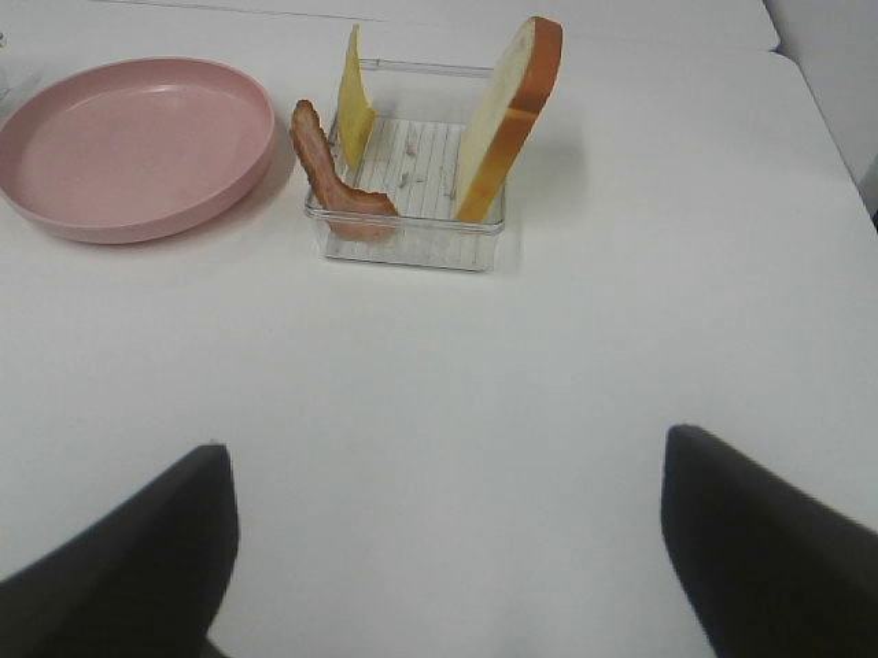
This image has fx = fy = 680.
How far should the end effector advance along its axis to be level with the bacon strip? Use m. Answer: 0.353 m
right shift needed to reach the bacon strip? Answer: No
